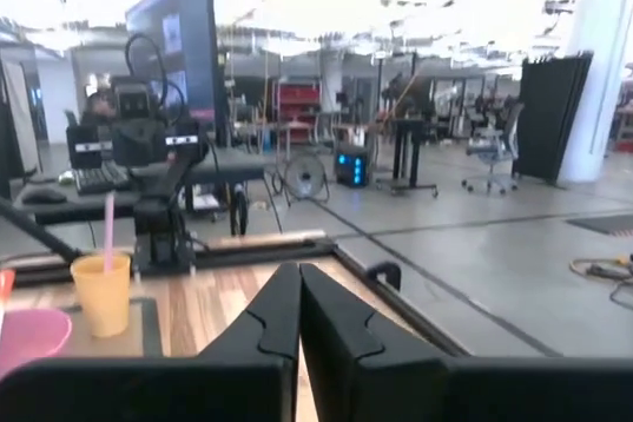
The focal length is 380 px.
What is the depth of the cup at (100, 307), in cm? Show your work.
True span ≈ 11.7 cm
Edges: (100, 255), (100, 336)
Apparent span = 336 − 255 = 81 px
Distance from the camera = focal length × true span / apparent span = 380 × 11.7 / 81 = 54.9 cm
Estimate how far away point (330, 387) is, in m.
0.07
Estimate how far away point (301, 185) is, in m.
4.66
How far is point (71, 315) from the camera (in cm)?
60.9
